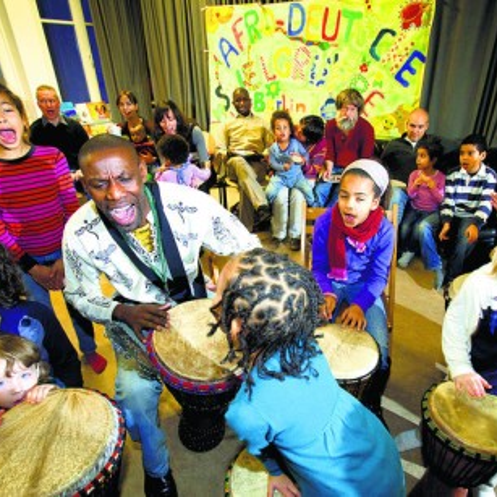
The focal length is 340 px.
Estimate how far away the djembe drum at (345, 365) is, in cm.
143.3
